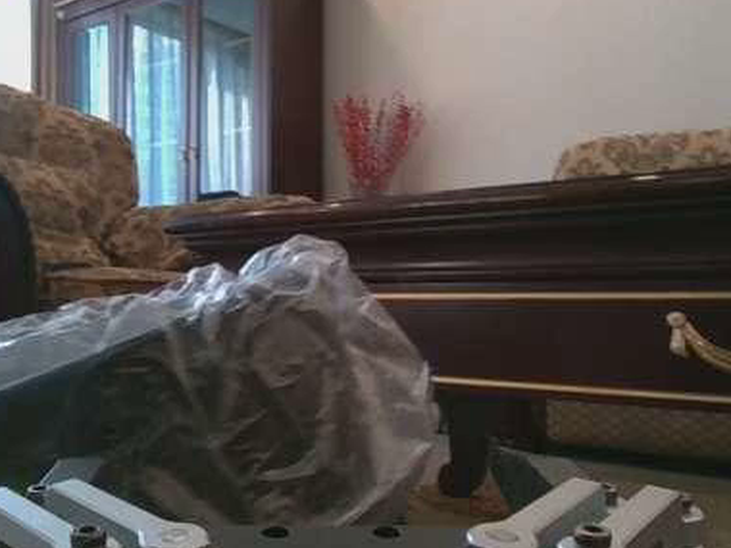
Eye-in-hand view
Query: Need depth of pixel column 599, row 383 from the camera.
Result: About 75 cm from the camera.
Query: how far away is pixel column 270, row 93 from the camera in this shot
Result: It's roughly 326 cm from the lens.
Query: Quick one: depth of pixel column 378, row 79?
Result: It's about 345 cm away.
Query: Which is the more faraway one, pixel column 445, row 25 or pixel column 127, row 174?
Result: The more distant is pixel column 445, row 25.
